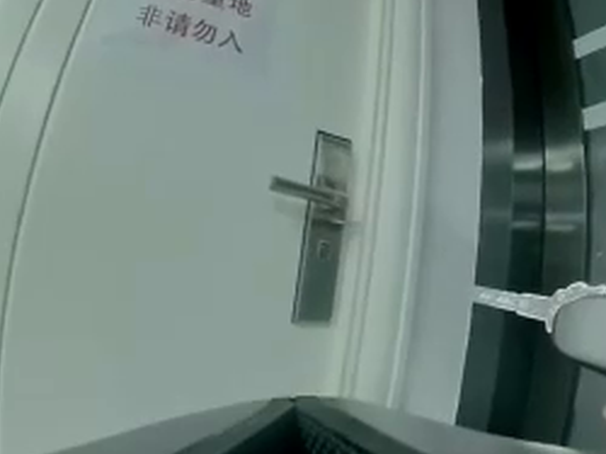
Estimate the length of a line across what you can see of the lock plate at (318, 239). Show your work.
Real span ≈ 33.4 cm
Edges: (313, 323), (331, 134)
Apparent span = sqrt((331 - 313)^2 + (323 - 134)^2) = 190 px
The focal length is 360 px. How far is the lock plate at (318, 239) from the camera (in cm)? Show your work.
Depth = focal length * real span / apparent span = 360 * 33.4 / 190 = 63.3 cm
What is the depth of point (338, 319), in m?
0.619
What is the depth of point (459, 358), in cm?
67.8
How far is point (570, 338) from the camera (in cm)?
10.8
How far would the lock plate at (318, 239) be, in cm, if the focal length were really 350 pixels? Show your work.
Depth = focal length * real span / apparent span = 350 * 33.4 / 190 = 61.5 cm
